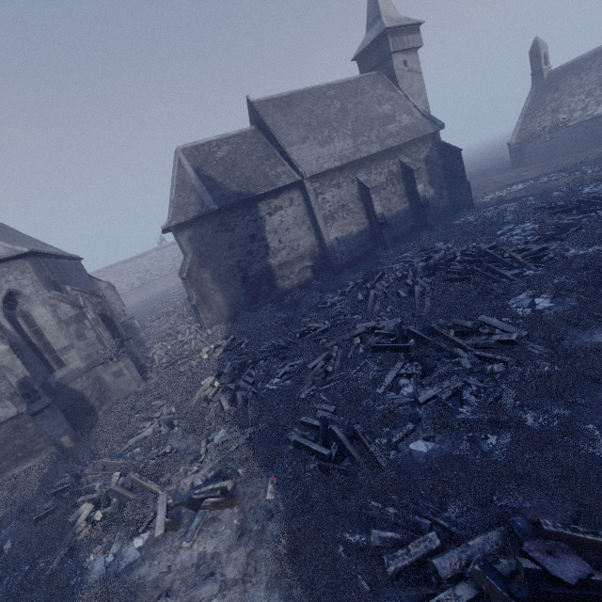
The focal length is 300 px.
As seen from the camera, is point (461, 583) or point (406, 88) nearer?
point (461, 583)

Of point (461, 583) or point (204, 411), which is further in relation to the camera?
point (204, 411)

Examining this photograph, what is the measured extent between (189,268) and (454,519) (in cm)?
1863

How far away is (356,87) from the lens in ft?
79.7

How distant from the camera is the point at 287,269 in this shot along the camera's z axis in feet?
67.9

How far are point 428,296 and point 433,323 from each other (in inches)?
70.3

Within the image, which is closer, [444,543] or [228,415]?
[444,543]

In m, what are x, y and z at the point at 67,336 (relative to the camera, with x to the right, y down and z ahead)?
(-10.00, 1.51, 12.88)

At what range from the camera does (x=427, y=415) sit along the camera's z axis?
21.2ft

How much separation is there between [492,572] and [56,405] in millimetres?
13341

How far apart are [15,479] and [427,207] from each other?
2727cm

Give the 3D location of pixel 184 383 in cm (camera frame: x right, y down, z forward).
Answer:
(-508, 360, 1317)

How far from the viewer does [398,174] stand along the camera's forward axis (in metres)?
23.1

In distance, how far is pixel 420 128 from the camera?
23.6 meters

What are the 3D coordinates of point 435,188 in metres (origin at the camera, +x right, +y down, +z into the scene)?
(11.20, -9.32, 24.97)

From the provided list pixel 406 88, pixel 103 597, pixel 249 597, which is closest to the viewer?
pixel 249 597

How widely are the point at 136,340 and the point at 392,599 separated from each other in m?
23.8

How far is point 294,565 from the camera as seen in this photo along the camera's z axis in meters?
4.71

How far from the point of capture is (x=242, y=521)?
243 inches

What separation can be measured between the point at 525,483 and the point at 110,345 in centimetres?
1491

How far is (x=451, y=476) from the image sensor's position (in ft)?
16.3

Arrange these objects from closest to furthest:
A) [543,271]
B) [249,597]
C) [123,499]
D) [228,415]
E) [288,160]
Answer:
[249,597]
[123,499]
[228,415]
[543,271]
[288,160]

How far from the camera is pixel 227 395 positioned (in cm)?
1062
